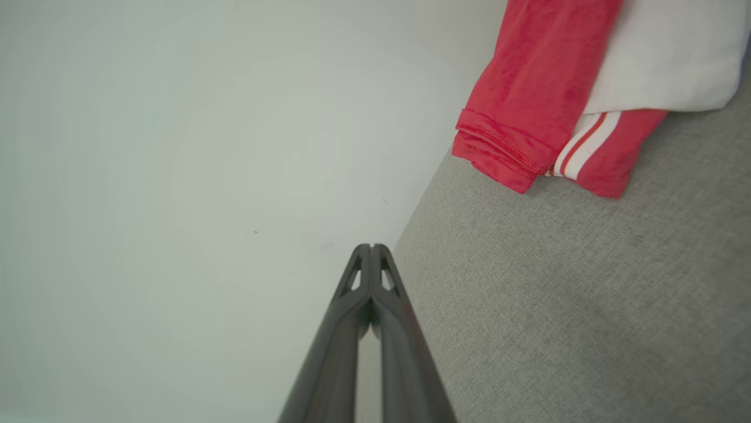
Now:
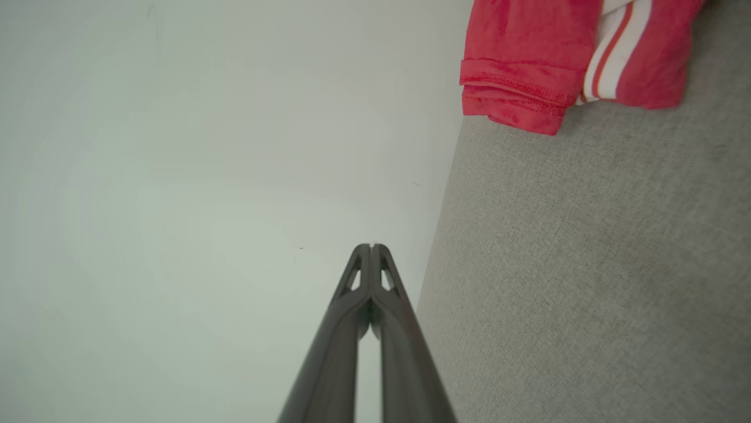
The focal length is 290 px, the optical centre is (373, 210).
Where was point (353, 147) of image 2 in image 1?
[340, 151]
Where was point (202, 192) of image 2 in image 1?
[175, 151]
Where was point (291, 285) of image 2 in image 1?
[241, 266]
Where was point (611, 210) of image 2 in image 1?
[551, 264]
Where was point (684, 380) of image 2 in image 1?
[577, 407]
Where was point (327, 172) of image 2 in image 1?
[309, 167]
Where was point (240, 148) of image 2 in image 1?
[228, 119]
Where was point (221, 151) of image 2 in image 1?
[207, 117]
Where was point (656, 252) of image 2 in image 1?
[577, 304]
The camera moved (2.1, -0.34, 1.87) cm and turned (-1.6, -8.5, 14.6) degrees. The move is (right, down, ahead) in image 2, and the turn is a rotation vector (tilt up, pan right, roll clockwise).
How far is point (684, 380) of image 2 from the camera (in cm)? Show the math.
Match in image 1: (577, 407)
Lens distortion: too large to triangulate
Estimated depth ≈ 10.5 cm
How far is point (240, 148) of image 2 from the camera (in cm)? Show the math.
Match in image 1: (228, 119)
Lens distortion: small
Without the rotation = (228, 119) rotated by (1.6, 8.5, -14.6) degrees = (259, 148)
Parallax in x = 259 - 240 = 19 px
Pixels from centre = 259 - 373 = -114 px
Depth = (focal length × move right - pixels from centre × move ahead) / parallax = (290 × 2.1 - (-114) × 1.87) / 19 = (609 - (-213.18)) / 19 = 822.18 / 19 = 43.3 cm
